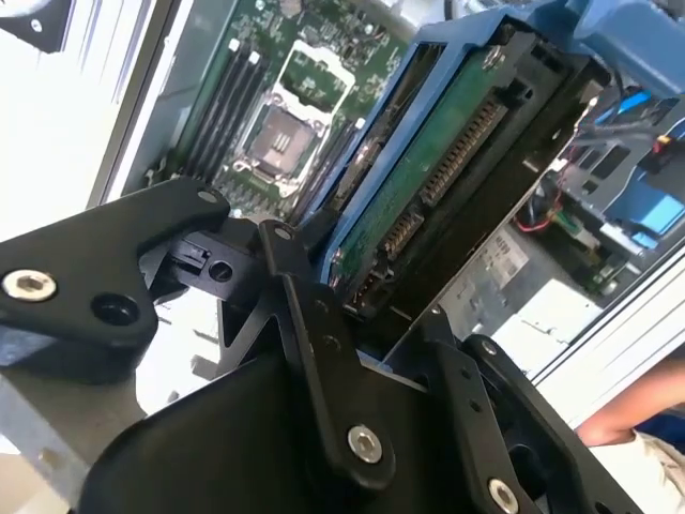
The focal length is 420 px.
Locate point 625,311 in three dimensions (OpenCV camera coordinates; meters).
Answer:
(0.240, 0.043, 0.356)

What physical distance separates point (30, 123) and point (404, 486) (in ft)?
1.82

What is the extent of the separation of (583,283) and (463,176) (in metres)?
0.35

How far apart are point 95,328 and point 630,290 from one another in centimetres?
40.3

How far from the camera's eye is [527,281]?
14.63 inches

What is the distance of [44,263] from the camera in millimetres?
65

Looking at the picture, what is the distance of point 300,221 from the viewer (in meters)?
0.47

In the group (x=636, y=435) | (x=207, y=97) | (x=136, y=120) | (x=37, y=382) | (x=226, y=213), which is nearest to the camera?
(x=37, y=382)

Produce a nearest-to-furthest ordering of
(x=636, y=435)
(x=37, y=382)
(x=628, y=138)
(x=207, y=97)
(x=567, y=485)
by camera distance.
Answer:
(x=37, y=382)
(x=567, y=485)
(x=628, y=138)
(x=207, y=97)
(x=636, y=435)

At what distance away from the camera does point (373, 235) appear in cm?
10.9

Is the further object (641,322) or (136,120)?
(641,322)

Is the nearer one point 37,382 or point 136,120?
point 37,382

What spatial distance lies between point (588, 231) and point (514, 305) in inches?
4.19

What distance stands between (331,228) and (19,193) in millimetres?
523

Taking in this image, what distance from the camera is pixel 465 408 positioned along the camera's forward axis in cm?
8.1

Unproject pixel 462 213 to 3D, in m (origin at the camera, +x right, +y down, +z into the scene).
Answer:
(0.027, -0.011, 0.096)

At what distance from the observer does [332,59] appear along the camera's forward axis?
1.219 ft

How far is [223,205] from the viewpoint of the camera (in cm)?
10.3

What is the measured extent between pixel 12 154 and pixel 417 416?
567mm

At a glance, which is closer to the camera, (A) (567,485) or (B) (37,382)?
(B) (37,382)

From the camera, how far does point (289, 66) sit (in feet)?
1.33

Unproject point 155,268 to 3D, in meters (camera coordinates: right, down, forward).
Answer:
(-0.040, 0.002, 0.089)

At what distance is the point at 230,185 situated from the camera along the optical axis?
45.8cm
